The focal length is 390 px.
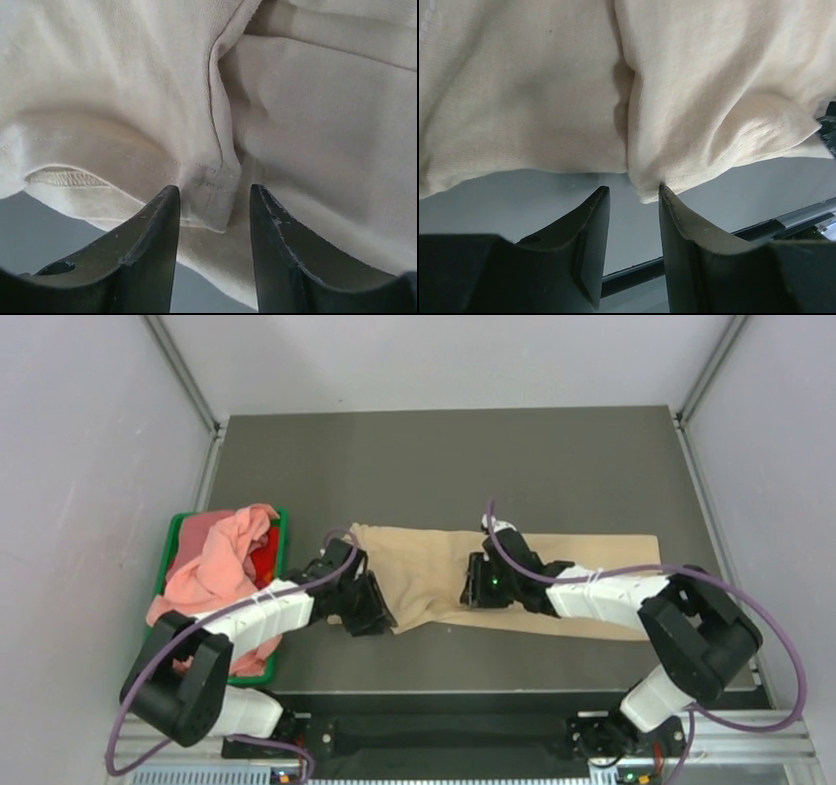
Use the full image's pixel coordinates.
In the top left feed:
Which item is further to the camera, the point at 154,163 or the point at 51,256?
the point at 51,256

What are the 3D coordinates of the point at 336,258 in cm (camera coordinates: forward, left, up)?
(8.1, -2.7, -2.1)

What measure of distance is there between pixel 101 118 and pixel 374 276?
0.13m

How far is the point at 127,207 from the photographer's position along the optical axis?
0.541 ft

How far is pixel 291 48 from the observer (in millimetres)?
131

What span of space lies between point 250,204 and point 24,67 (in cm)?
11.7

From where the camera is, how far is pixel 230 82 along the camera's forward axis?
143mm

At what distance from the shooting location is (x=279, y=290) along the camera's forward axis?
0.08 metres

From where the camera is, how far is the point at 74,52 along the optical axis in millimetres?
161

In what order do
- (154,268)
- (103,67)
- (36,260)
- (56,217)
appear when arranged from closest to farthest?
(154,268) < (103,67) < (56,217) < (36,260)

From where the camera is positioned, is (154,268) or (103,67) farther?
(103,67)

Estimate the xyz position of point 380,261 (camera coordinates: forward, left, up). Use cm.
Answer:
(14.0, -6.3, -3.8)

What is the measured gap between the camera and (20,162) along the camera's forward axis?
0.582 ft

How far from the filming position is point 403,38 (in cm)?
11.7

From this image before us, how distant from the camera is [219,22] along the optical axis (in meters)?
0.12

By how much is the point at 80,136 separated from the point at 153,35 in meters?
0.05

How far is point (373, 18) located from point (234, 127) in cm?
6.0

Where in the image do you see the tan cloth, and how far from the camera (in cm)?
[354,145], 13.2 cm
